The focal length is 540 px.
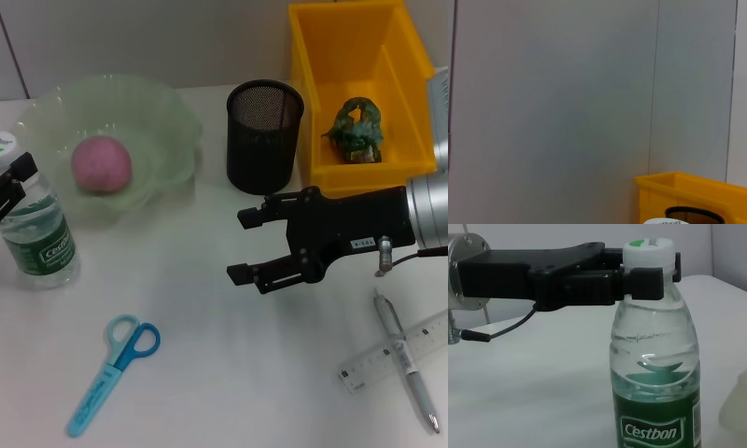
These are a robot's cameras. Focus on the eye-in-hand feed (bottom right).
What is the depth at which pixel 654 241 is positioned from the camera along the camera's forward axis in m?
0.34

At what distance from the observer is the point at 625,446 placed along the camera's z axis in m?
0.39

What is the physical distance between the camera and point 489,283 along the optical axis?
35.7 cm

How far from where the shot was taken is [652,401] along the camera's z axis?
0.35m

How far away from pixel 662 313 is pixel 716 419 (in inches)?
6.54

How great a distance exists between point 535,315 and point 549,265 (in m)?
0.44

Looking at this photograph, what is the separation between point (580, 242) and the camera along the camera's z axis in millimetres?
786

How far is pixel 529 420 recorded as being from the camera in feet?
1.67

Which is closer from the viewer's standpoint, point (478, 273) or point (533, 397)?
point (478, 273)

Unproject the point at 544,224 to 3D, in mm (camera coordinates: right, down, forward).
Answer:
(-75, -157, 759)

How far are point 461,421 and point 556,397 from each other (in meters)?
0.10

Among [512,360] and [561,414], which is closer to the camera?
[561,414]

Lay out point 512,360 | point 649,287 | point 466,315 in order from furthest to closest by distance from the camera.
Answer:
point 466,315 > point 512,360 > point 649,287

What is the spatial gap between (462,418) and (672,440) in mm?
248

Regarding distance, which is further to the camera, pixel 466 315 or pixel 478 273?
pixel 466 315

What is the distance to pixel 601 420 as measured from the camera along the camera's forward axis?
492 millimetres

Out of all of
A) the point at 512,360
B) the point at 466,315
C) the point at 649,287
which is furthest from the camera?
the point at 466,315

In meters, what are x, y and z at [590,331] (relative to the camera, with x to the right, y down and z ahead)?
(-0.009, -0.006, 0.693)

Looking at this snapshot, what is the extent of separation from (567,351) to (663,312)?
12.35 inches

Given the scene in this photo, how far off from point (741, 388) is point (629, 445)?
9.9 centimetres

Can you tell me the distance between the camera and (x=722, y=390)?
20.30 inches

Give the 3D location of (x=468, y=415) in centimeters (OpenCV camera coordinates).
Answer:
(-12.9, 8.0, 53.0)

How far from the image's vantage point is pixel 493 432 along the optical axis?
0.50 metres
